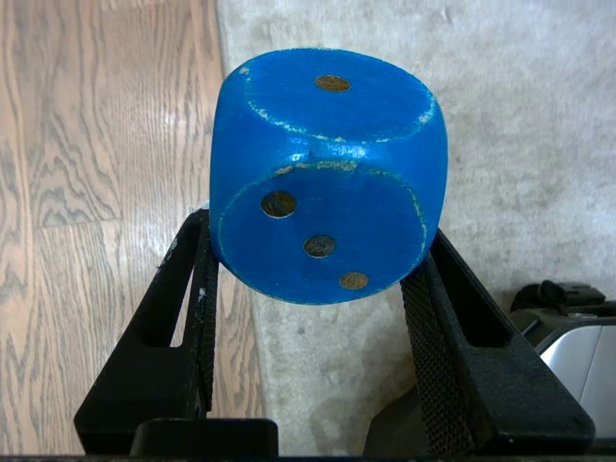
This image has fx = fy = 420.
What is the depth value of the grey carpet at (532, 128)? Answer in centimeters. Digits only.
59.9

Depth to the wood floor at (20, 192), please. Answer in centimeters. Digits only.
55.0

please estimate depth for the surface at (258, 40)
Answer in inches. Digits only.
22.5

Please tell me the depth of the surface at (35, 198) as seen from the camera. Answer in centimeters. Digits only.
55.2

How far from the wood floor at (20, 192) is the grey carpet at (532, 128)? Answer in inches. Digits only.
28.0

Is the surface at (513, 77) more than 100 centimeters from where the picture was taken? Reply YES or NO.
NO

